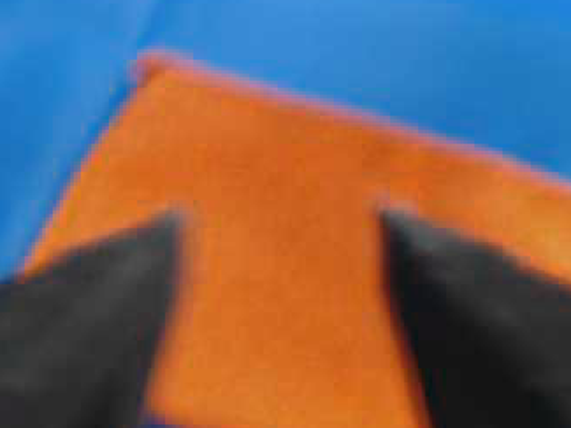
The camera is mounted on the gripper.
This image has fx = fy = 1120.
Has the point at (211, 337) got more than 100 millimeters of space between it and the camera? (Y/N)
Y

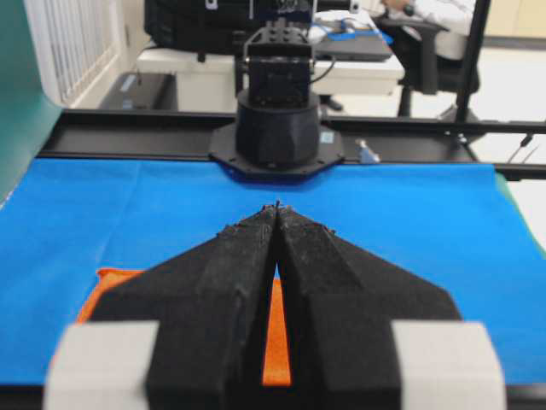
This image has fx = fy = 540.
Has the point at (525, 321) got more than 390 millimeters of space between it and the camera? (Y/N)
Y

